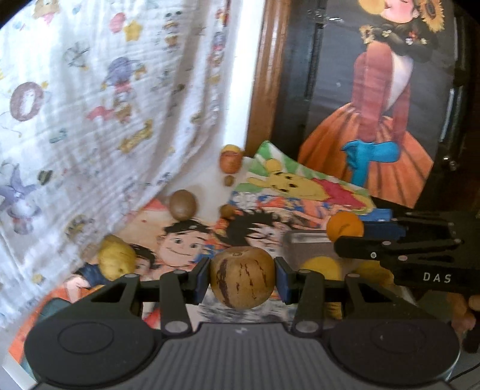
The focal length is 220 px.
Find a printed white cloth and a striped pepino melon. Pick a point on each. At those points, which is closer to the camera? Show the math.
Printed white cloth: pixel (110, 90), depth ≈ 19.3 cm
Striped pepino melon: pixel (242, 272), depth ≈ 11.9 cm
Depths: 11.9 < 19.3
Closer: striped pepino melon
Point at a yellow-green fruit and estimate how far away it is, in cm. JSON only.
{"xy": [322, 264], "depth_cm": 27.8}
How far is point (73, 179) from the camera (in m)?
0.186
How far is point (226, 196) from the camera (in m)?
0.500
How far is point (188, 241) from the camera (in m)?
0.355
